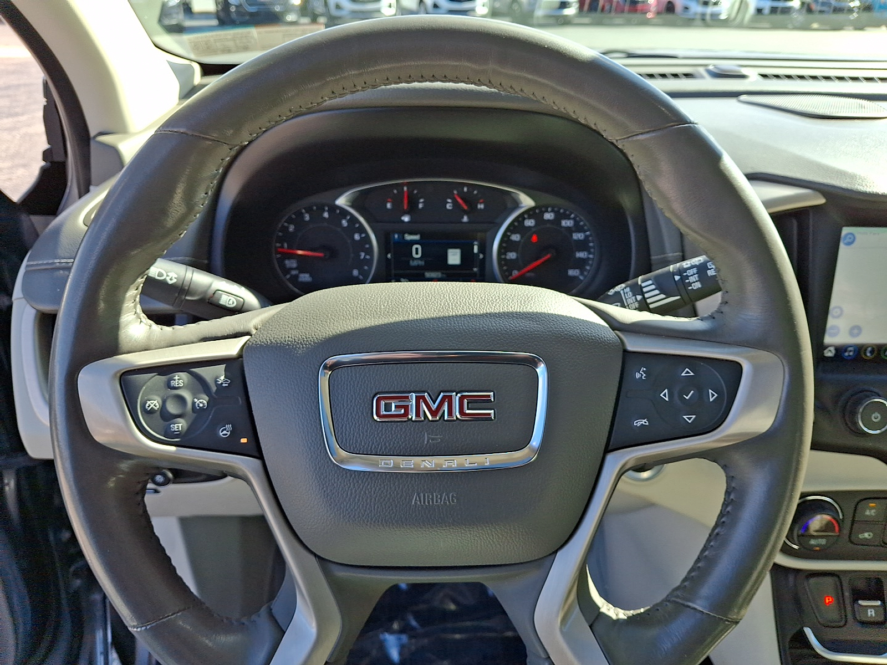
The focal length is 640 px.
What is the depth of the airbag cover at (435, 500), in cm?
34.4
